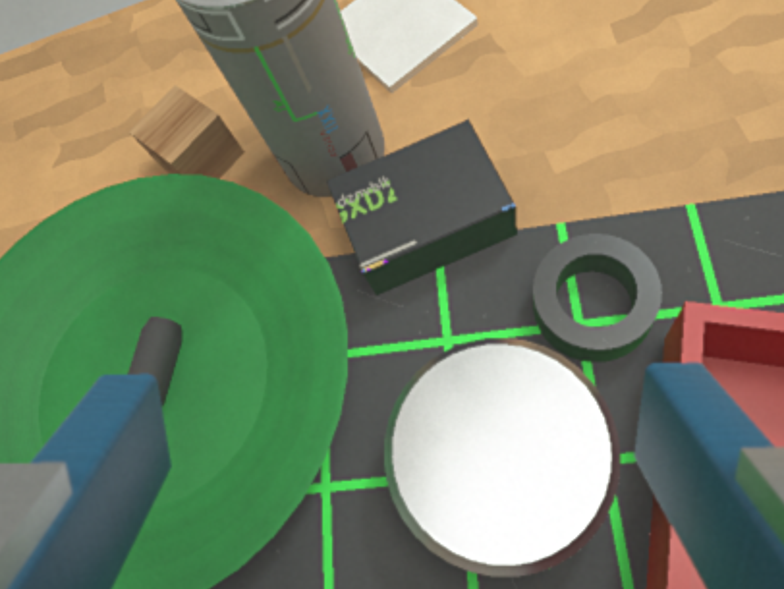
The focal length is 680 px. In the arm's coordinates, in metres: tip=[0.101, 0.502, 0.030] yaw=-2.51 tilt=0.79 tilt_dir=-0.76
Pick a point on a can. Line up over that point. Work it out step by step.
Can: at (503, 456)
Where the gripper would land if lowered vertically: (456, 478)
Error right in the picture ≈ 0.018 m
Error up in the picture ≈ 0.007 m
Picture right, in the arm's axes = (cos(yaw), sin(yaw)) = (cos(-2.51), sin(-2.51)) = (-0.807, -0.590)
Picture up, in the arm's axes = (-sin(yaw), cos(yaw)) = (0.590, -0.807)
Move = error right · picture right + error up · picture up = 0.018 · (-0.807, -0.590) + 0.007 · (0.590, -0.807) = (-0.010, -0.016) m
New position = tip + move = (0.101, 0.502) + (-0.010, -0.016) = (0.091, 0.486) m
Distance to move = √((-0.010)² + (-0.016)²) = 0.019 m
Lined up to begin with (within 0.02 m)? 0.019 < 0.02, so yes
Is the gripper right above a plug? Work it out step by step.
Plug: at (157, 352)
Where the gripper would land if lowered vertically: (456, 478)
Error right in the picture ≈ -0.130 m
Error up in the picture ≈ 0.060 m
Picture right, in the arm's axes = (cos(yaw), sin(yaw)) = (cos(-2.51), sin(-2.51)) = (-0.807, -0.590)
Picture up, in the arm's axes = (-sin(yaw), cos(yaw)) = (0.590, -0.807)
Move = error right · picture right + error up · picture up = -0.130 · (-0.807, -0.590) + 0.060 · (0.590, -0.807) = (0.140, 0.028) m
New position = tip + move = (0.101, 0.502) + (0.140, 0.028) = (0.241, 0.530) m
Distance to move = √(0.140² + 0.028²) = 0.143 m
Lined up (within 0.02 m)? 0.143 ≥ 0.02, so no
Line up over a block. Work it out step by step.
Block: at (186, 136)
Where the gripper would land if lowered vertically: (456, 478)
Error right in the picture ≈ -0.122 m
Error up in the picture ≈ 0.164 m
Picture right, in the arm's axes = (cos(yaw), sin(yaw)) = (cos(-2.51), sin(-2.51)) = (-0.807, -0.590)
Picture up, in the arm's axes = (-sin(yaw), cos(yaw)) = (0.590, -0.807)
Move = error right · picture right + error up · picture up = -0.122 · (-0.807, -0.590) + 0.164 · (0.590, -0.807) = (0.195, -0.060) m
New position = tip + move = (0.101, 0.502) + (0.195, -0.060) = (0.296, 0.442) m
Distance to move = √(0.195² + (-0.060)²) = 0.204 m
Lined up to begin with (within 0.02 m)? 0.204 ≥ 0.02, so no
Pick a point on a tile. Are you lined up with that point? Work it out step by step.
Tile: at (404, 26)
Where the gripper would land if lowered vertically: (456, 478)
Error right in the picture ≈ -0.019 m
Error up in the picture ≈ 0.238 m
Picture right, in the arm's axes = (cos(yaw), sin(yaw)) = (cos(-2.51), sin(-2.51)) = (-0.807, -0.590)
Picture up, in the arm's axes = (-sin(yaw), cos(yaw)) = (0.590, -0.807)
Move = error right · picture right + error up · picture up = -0.019 · (-0.807, -0.590) + 0.238 · (0.590, -0.807) = (0.156, -0.181) m
New position = tip + move = (0.101, 0.502) + (0.156, -0.181) = (0.257, 0.321) m
Distance to move = √(0.156² + (-0.181)²) = 0.239 m
Lined up (within 0.02 m)? 0.239 ≥ 0.02, so no
